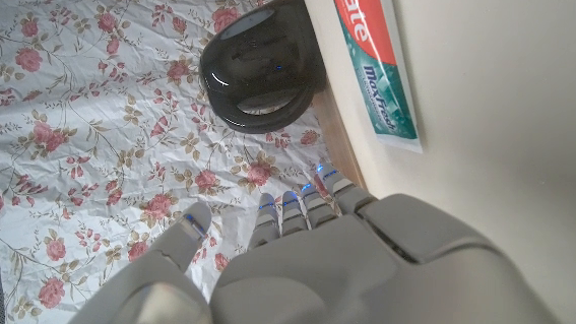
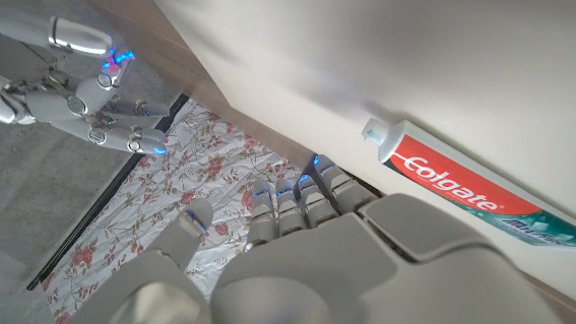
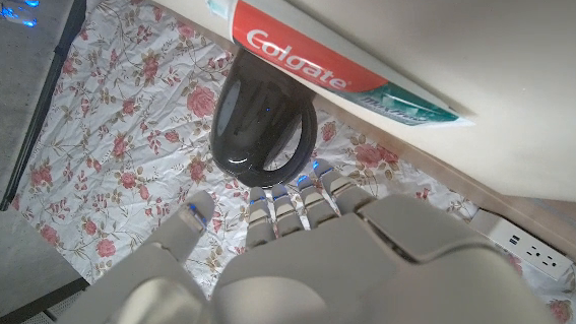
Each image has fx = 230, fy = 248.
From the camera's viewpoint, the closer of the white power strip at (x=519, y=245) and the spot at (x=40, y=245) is the white power strip at (x=519, y=245).
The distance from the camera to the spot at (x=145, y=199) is 70 centimeters.
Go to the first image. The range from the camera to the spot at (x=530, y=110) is 9 centimeters.
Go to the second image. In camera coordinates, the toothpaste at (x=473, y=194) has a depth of 17 centimeters.
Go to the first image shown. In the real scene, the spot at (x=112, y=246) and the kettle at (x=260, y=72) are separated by 51 centimeters, point to point.
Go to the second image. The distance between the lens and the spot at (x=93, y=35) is 16 centimeters.
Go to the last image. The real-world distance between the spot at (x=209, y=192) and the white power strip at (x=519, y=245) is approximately 70 centimeters.
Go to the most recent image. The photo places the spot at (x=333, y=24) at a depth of 15 centimeters.
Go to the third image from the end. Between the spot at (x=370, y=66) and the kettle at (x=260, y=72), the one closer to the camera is the spot at (x=370, y=66).
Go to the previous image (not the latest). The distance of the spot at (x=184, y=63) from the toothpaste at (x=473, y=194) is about 58 centimeters.
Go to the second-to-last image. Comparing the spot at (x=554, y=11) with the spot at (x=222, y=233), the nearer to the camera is the spot at (x=554, y=11).
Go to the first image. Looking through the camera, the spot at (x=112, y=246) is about 52 centimeters away.
